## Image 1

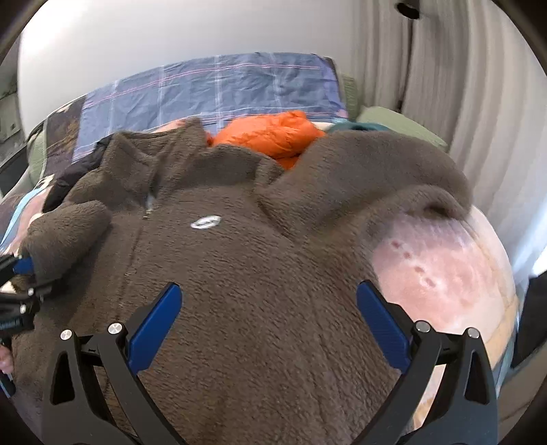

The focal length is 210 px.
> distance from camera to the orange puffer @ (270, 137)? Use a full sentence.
The orange puffer @ (270, 137) has a depth from the camera of 34.9 centimetres.
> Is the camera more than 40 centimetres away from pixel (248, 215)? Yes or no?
no
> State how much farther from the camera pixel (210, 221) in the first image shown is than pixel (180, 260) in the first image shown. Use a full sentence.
With pixel (180, 260) in the first image shown set to zero depth, pixel (210, 221) in the first image shown sits at 4.4 centimetres.
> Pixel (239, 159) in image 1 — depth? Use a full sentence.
Looking through the camera, pixel (239, 159) in image 1 is about 33.3 centimetres away.
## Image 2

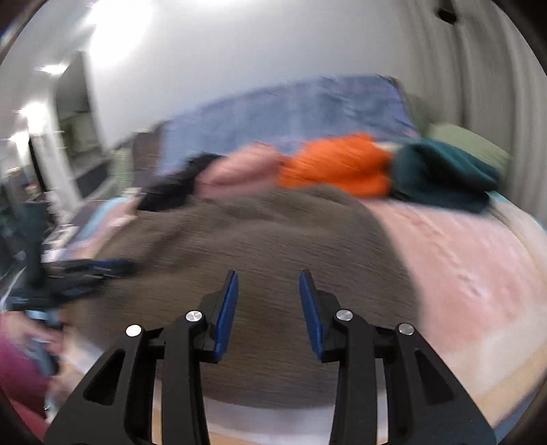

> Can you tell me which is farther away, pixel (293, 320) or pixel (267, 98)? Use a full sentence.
Looking at pixel (293, 320) and pixel (267, 98), the one further back is pixel (267, 98).
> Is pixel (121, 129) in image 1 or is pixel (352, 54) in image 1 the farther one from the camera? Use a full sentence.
Comparing pixel (121, 129) in image 1 with pixel (352, 54) in image 1, the object at greater depth is pixel (352, 54) in image 1.
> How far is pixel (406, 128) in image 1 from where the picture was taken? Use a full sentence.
Pixel (406, 128) in image 1 sits 81.3 centimetres from the camera.
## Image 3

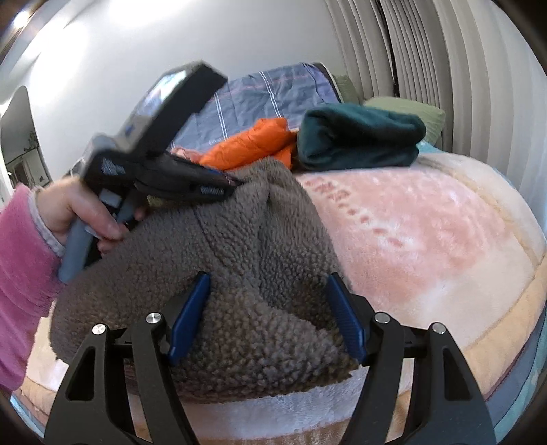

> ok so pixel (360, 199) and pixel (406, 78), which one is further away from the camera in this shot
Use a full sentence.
As for pixel (360, 199) and pixel (406, 78), the farther away is pixel (406, 78).
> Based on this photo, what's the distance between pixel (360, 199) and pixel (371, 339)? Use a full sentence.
In the real scene, pixel (360, 199) and pixel (371, 339) are separated by 22.1 centimetres, point to point.
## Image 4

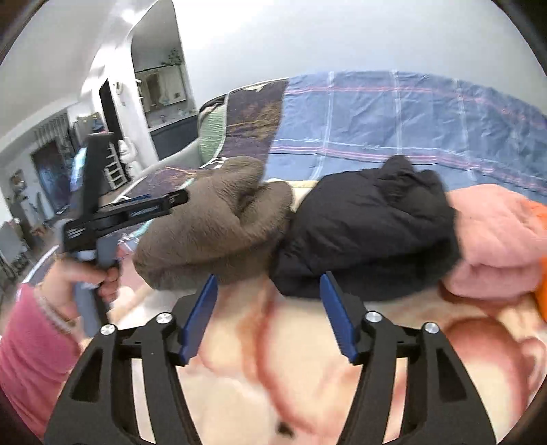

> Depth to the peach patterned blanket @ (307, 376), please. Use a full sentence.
The z-distance from the camera to the peach patterned blanket @ (307, 376) is 17.6 centimetres.
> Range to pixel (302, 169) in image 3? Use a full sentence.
Pixel (302, 169) in image 3 appears at a camera distance of 40.2 centimetres.
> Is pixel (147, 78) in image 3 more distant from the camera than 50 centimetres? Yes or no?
yes
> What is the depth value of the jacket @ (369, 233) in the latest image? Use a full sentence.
The camera is separated from the jacket @ (369, 233) in the latest image by 20.4 centimetres.
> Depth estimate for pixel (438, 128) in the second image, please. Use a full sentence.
The camera's distance to pixel (438, 128) in the second image comes out to 85.0 centimetres.
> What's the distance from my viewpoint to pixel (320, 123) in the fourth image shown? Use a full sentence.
Relative to the camera, pixel (320, 123) in the fourth image shown sits at a depth of 84.6 centimetres.
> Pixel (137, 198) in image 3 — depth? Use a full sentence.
The depth of pixel (137, 198) in image 3 is 14.1 centimetres.
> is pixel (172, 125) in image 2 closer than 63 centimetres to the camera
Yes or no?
no
